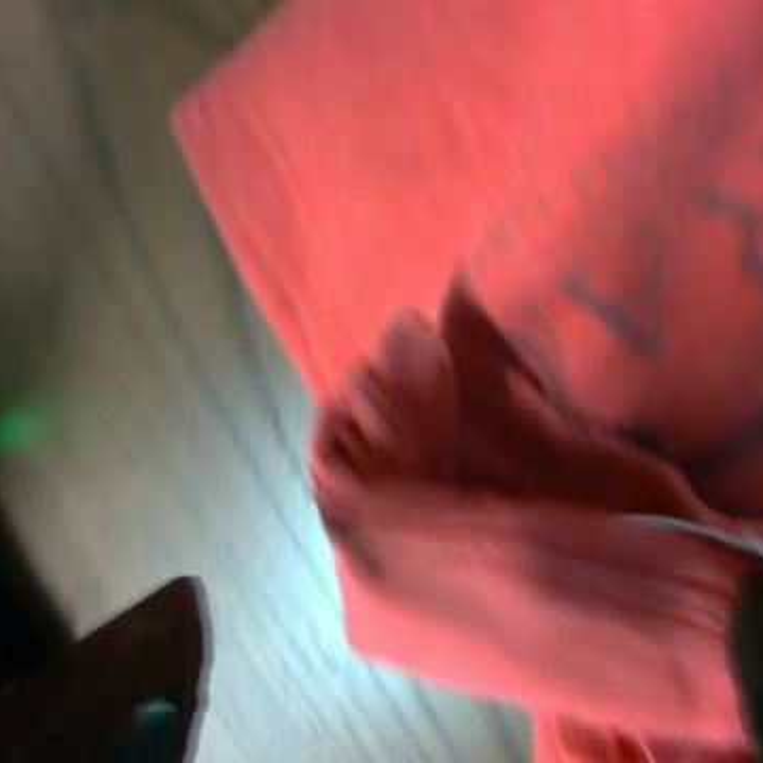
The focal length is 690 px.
Give the lateral move that would center the gripper on the red shirt at pixel (683, 276). Answer in centimeters. Return JSON. Use signs: + is right.
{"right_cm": 4.9}
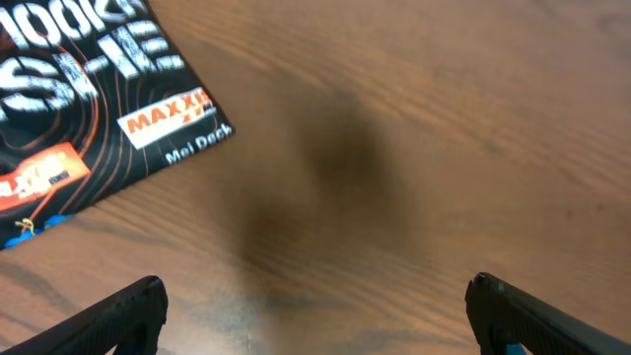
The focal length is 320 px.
Give the lateral move that would center the gripper on the black printed tee at pixel (80, 90). Answer in centimeters. Return JSON. Use signs: + is right.
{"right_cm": -18.3}
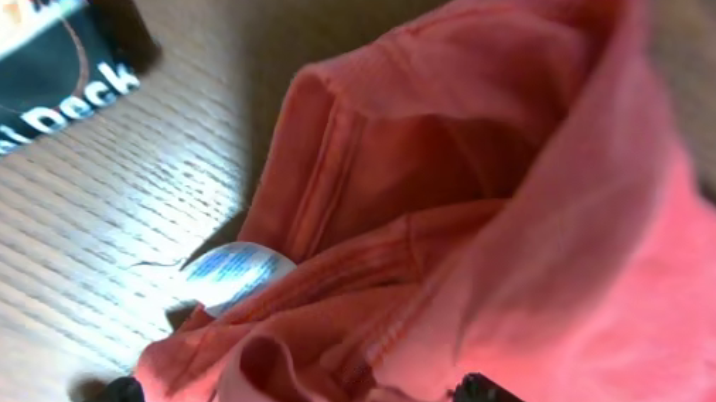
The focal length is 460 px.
Give the lateral move that would center the gripper on the silver label. Answer in centimeters. Return JSON. Use signs: + is right.
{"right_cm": -2.2}
